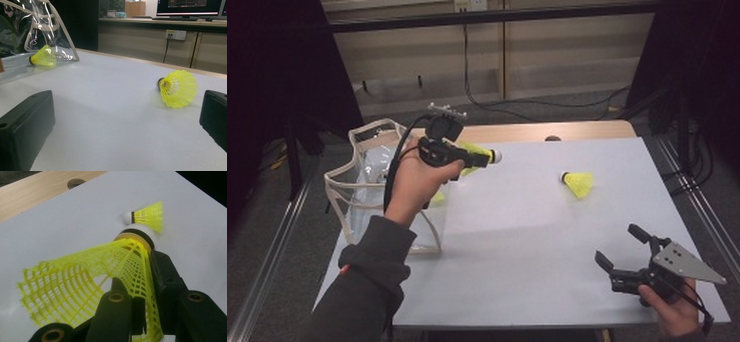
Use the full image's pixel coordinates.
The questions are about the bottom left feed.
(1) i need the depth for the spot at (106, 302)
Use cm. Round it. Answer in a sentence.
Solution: The distance from the camera to the spot at (106, 302) is 7 cm.
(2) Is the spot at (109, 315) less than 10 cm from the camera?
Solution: yep
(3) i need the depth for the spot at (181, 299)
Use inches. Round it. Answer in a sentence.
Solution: From the viewpoint of this photo, the spot at (181, 299) is 3 in away.
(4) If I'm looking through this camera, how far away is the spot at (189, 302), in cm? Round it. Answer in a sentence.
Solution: From the lens, the spot at (189, 302) is about 7 cm away.
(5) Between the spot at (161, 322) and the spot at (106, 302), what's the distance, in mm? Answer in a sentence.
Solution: Measured point to point, the spot at (161, 322) and the spot at (106, 302) are 26 mm apart.
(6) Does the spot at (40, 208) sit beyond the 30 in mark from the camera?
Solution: nope
